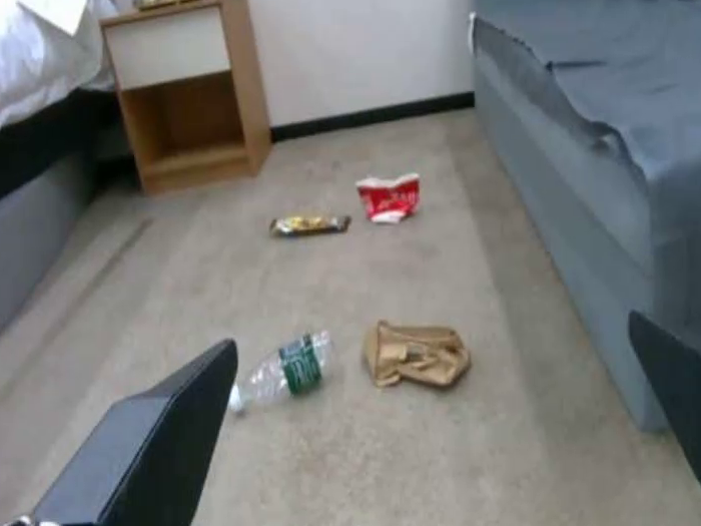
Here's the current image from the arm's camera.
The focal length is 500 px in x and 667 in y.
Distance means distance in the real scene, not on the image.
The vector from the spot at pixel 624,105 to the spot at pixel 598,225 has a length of 12.1 centimeters.
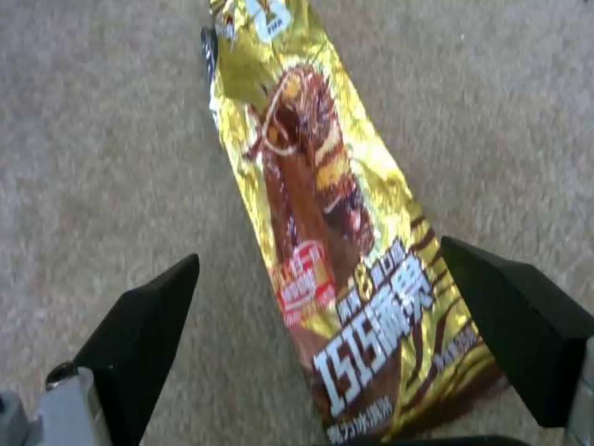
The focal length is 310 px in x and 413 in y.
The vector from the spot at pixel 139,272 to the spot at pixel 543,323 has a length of 14.4 centimeters.
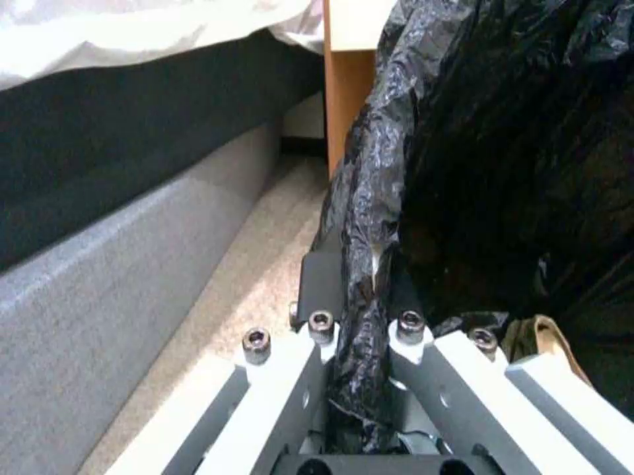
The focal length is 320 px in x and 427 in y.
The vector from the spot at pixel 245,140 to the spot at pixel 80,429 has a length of 51.4 centimeters.
